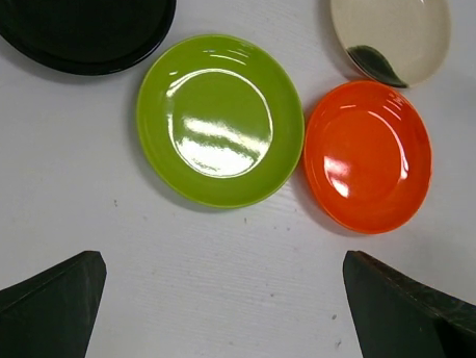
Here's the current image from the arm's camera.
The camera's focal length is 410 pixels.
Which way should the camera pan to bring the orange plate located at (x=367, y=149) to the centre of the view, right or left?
right

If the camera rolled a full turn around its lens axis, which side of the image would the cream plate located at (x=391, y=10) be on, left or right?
right

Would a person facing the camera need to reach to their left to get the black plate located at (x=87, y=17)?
no

